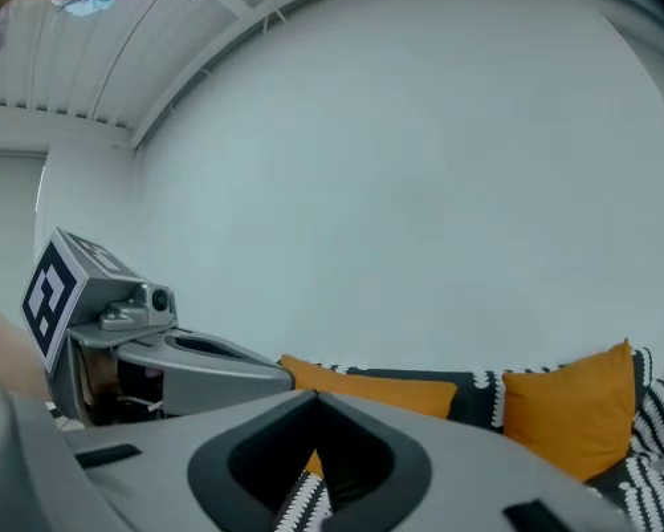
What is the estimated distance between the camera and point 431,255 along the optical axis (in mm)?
579

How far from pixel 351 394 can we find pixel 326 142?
852 millimetres

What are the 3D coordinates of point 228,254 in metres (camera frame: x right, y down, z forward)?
(-0.505, -0.065, 0.908)

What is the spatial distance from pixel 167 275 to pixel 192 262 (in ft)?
1.237

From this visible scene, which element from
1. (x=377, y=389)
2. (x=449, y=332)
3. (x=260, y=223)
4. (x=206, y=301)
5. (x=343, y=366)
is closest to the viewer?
(x=377, y=389)

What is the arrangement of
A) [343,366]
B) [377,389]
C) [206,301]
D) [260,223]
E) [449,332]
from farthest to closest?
[206,301] > [260,223] > [343,366] > [449,332] > [377,389]

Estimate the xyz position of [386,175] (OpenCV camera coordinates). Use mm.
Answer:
(179, -296, 629)

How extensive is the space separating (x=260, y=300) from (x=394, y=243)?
0.586m

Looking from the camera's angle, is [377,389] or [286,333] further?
[286,333]

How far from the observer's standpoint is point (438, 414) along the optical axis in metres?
0.379

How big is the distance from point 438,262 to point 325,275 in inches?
14.65

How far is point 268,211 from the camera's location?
813 mm

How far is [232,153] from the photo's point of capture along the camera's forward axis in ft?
2.996

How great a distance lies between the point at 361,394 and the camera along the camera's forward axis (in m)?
0.468

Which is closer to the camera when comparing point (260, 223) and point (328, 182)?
point (328, 182)

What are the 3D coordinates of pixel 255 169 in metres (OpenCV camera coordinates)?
(-0.347, -0.454, 0.848)

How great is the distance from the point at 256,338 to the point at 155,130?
231.0 cm

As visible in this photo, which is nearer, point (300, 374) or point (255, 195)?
point (300, 374)

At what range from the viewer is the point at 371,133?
64.6 centimetres

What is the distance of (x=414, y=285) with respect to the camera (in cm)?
59.7

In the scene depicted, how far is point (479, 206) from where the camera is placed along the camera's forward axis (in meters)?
0.517

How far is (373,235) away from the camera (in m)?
0.646

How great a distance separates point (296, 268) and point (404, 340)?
1.521 ft
